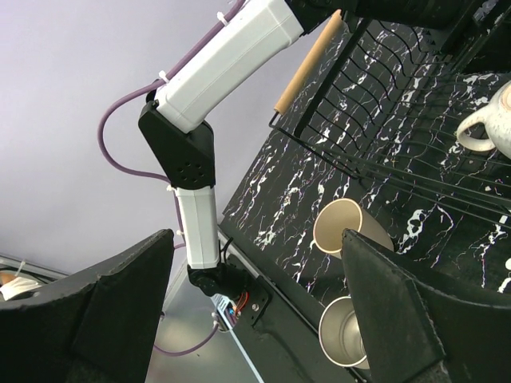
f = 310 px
After a left-right mirror of this image, would the cream mug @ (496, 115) sit in the right or left half?
left

If this photo were printed and then turned round through a half circle, which side would the cream mug be on, left or right?
left

